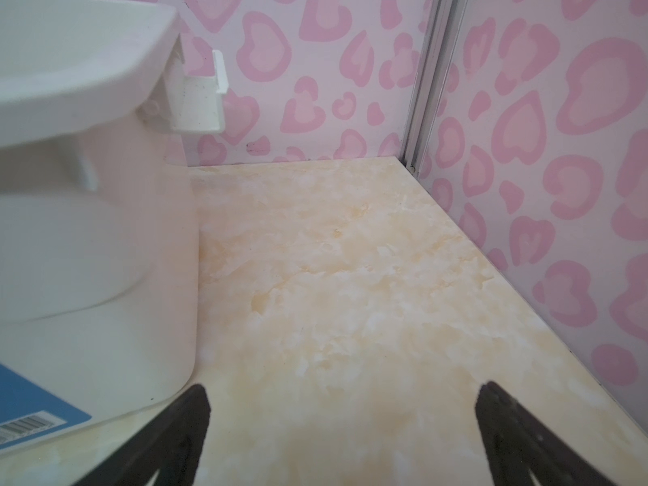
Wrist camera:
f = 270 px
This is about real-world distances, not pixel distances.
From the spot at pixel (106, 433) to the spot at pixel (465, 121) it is 0.474 m.
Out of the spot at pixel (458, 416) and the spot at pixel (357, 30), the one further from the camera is the spot at pixel (357, 30).
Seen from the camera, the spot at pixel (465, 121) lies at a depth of 0.378 m.
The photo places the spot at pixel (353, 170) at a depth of 0.411 m.
